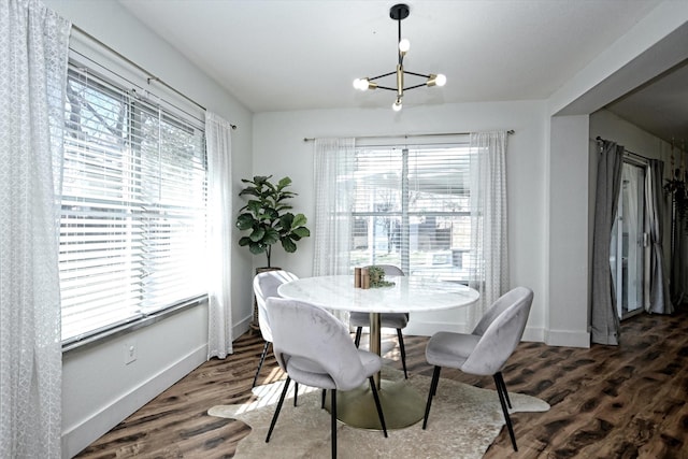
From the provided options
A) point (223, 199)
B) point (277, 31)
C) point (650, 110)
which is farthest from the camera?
point (650, 110)

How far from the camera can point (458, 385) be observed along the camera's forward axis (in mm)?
2820

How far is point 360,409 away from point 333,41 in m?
2.59

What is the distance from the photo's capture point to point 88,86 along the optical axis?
207 cm

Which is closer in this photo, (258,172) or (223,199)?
(223,199)

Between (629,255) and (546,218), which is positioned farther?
(629,255)

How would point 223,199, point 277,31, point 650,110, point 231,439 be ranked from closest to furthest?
point 231,439 → point 277,31 → point 223,199 → point 650,110

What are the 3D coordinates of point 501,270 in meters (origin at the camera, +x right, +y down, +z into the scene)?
(1.69, 0.44, 3.91)

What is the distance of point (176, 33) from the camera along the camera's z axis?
2598 millimetres

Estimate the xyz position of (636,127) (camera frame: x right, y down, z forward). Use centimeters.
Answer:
(391, -136, 486)

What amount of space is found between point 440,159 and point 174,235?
2863 millimetres

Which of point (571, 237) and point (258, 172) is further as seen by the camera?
point (258, 172)

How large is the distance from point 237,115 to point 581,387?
159 inches

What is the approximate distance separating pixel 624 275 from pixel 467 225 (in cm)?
260

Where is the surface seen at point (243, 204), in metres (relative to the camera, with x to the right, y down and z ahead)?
(-1.15, -0.28, 4.15)

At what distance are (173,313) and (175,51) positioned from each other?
2030mm

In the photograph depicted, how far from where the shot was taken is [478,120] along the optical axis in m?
4.05

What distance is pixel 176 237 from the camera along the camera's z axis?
292 cm

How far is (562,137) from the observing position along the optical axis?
12.4 ft

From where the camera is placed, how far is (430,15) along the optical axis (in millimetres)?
2344

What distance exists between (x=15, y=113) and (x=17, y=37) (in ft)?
1.10

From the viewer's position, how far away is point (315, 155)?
167 inches

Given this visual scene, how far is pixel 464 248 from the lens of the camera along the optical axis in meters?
4.08
